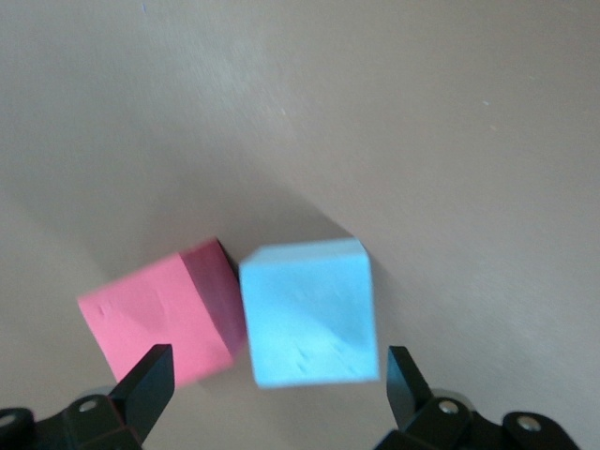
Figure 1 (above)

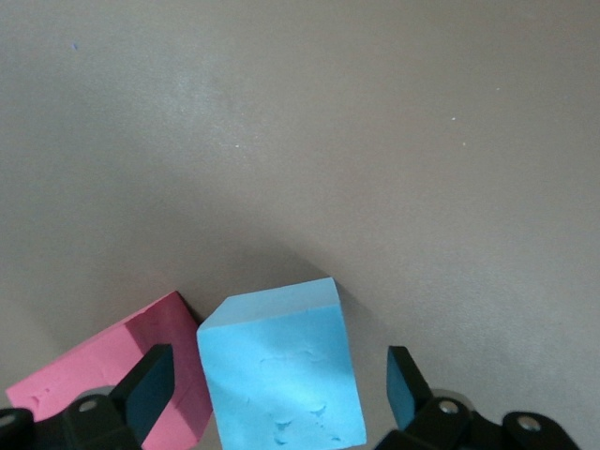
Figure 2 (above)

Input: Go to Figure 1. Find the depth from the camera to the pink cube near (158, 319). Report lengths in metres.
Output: 0.175 meters
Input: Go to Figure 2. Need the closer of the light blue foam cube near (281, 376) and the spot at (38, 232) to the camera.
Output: The light blue foam cube near (281, 376)
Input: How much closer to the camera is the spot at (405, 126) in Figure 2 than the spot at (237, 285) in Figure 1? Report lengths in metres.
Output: 0.030 meters
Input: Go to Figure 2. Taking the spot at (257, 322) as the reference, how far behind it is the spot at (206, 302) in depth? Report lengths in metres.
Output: 0.058 meters
